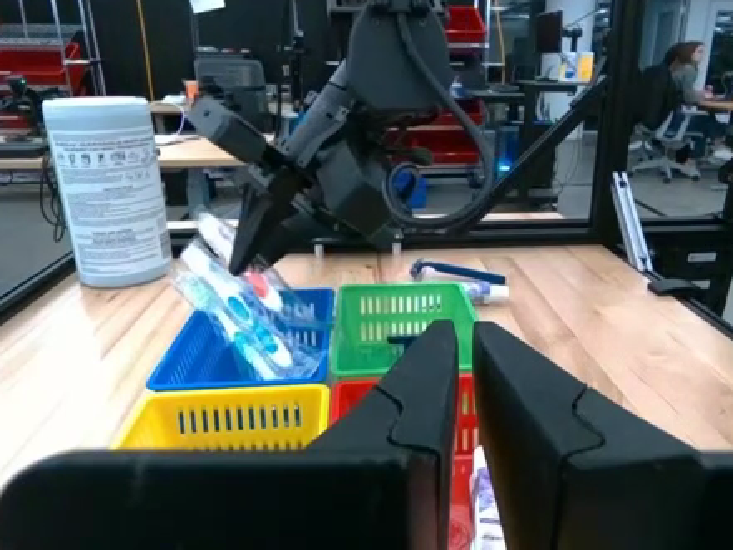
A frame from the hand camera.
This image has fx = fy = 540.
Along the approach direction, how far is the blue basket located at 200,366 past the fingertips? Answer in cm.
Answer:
24.6 centimeters
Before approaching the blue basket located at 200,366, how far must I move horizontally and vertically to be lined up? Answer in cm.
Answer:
17.0 centimeters left, 15.5 centimeters down
